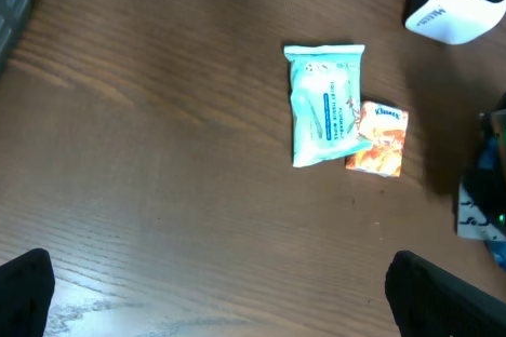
Give the along-axis distance from the fingertip plane to the pale green packet @ [324, 73].
A) 29 cm
B) 20 cm
C) 13 cm
A) 29 cm
Based on this wrist cam shot, is the pale green packet @ [324, 73] left of where the TCP is now?
A) No
B) Yes
A) No
